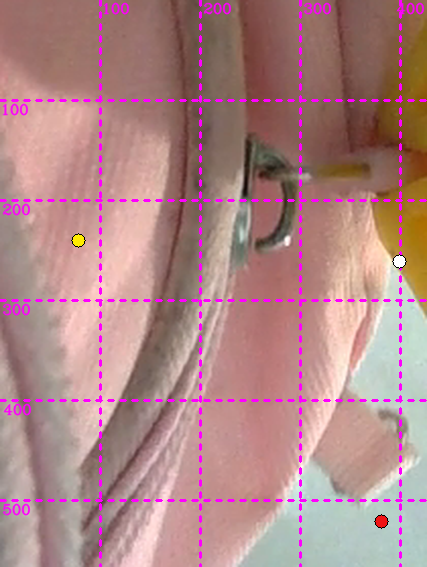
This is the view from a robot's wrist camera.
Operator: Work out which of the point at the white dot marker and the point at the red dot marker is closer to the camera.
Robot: Closer: the point at the white dot marker
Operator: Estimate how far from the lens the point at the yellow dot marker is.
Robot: Approximately 6.7cm.
